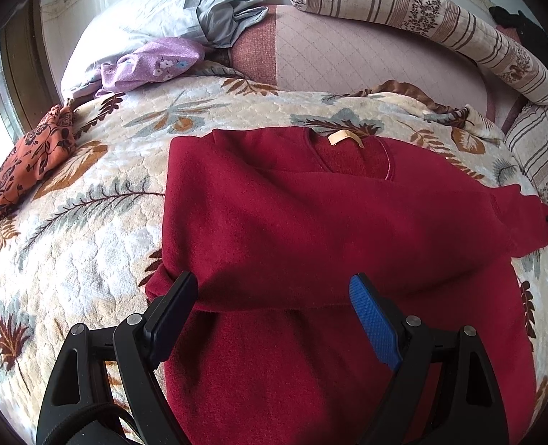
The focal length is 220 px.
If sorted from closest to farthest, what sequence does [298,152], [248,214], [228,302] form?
[228,302] < [248,214] < [298,152]

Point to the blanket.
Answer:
[96,218]

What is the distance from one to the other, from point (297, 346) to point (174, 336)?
7.5cm

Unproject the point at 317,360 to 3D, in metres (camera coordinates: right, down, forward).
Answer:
(0.027, 0.085, 0.115)

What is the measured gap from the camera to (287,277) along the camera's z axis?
140mm

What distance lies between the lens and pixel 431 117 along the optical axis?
0.35 m

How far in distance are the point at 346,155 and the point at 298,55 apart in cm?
29.2

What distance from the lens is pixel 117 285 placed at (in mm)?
140

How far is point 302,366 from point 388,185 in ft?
0.61

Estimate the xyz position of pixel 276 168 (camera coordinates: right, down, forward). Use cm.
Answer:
(0.2, -5.3, 21.4)

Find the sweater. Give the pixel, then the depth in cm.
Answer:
(312, 235), 16.1 cm

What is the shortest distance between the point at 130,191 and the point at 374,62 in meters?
0.50

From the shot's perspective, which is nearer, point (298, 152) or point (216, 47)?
point (298, 152)

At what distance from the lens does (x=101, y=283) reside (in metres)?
0.14

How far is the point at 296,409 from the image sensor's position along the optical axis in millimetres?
94

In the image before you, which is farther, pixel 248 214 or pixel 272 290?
pixel 248 214

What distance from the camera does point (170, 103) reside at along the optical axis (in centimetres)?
31.8

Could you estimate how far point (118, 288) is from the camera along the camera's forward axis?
0.14 meters

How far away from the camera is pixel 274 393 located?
0.332ft
